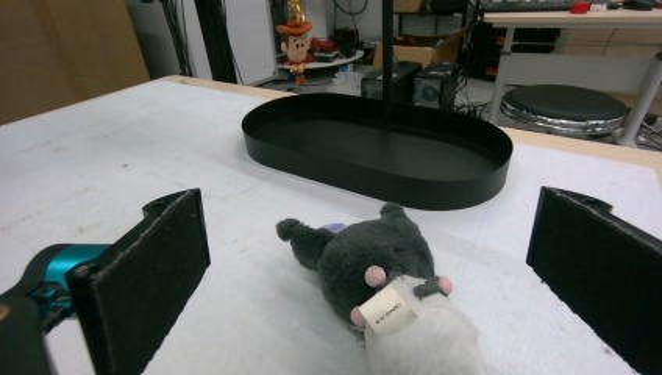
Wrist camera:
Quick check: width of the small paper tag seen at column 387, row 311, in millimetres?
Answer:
17 millimetres.
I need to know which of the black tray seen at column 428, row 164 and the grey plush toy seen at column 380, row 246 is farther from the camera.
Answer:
The black tray.
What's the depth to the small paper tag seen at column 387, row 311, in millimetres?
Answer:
136 millimetres.
